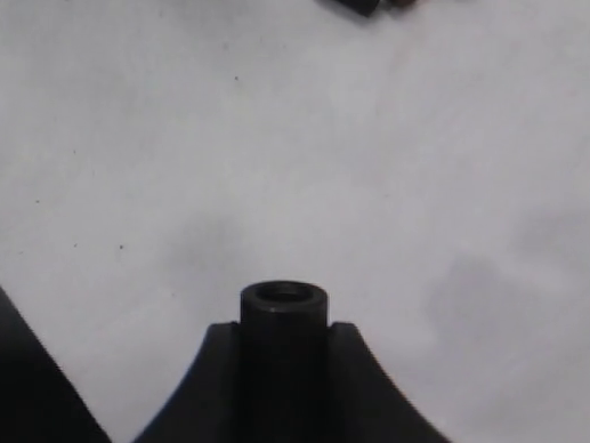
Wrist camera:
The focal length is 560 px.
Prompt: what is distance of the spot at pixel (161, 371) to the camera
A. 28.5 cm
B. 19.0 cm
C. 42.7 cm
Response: A

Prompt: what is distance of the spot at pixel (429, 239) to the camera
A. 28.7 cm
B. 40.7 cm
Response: A

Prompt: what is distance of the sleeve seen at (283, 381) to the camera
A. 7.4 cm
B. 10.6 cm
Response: B

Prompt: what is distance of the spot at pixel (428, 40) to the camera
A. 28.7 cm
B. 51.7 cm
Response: A

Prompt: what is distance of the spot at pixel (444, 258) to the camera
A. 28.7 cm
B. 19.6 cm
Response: A

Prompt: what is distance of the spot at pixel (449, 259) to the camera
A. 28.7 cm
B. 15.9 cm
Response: A

